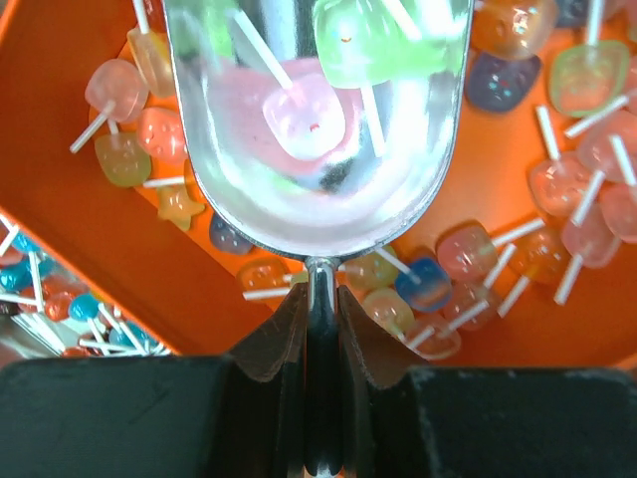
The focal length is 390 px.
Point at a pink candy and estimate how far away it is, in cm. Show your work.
Location: (298, 115)
Opposite edges: (288, 87), (328, 153)
Span in the image = sqrt((328 - 288)**2 + (153 - 87)**2) = 77 px
Actual span ~ 1.8 cm
Distance = focal length * actual span / span in the image = 390 * 1.8 / 77 = 9.1 cm
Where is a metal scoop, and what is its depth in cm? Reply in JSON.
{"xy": [318, 149], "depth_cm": 9.4}
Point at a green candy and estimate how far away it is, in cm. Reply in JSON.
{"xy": [368, 40], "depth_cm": 8.6}
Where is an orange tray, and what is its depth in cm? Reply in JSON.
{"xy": [129, 259], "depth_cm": 14.6}
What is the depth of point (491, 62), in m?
0.126
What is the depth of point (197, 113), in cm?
9.0
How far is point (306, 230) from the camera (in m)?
0.094
